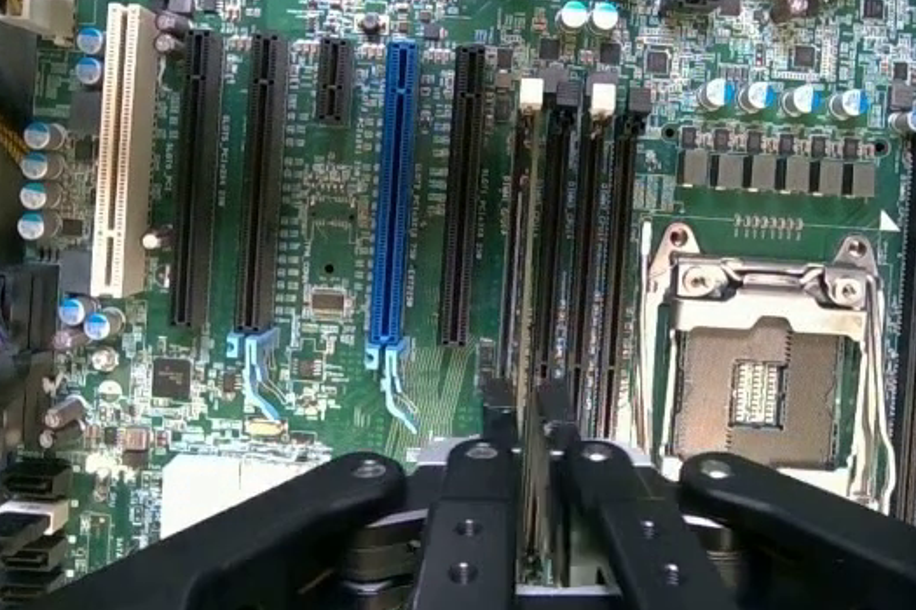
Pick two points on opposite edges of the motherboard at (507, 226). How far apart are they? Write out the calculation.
Physical size ≈ 27.0 cm
Edges: (25, 236), (908, 218)
Apparent size = √((908 − 25)² + (236 − 218)²) = 883 px
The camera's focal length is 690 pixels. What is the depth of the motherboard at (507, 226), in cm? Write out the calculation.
Depth = focal length × physical size / apparent size = 690 × 27.0 / 883 = 21.1 cm
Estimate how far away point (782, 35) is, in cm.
21.2
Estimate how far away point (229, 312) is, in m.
0.213
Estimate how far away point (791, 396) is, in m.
0.211
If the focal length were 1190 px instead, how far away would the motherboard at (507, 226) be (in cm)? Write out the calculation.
Depth = focal length × physical size / apparent size = 1190 × 27.0 / 883 = 36.4 cm
